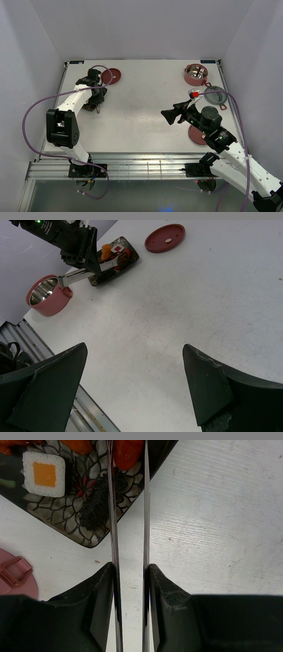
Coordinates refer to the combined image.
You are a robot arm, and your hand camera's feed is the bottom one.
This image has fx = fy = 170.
Operator: Is the sushi roll at pixel x=43, y=473 small enough across to fit a 8 centimeters opening? (yes/no)
Robot: yes
Operator: Which object lies further away from the lens, the sushi roll at pixel x=43, y=473 or the plate at pixel x=88, y=530?
Robot: plate
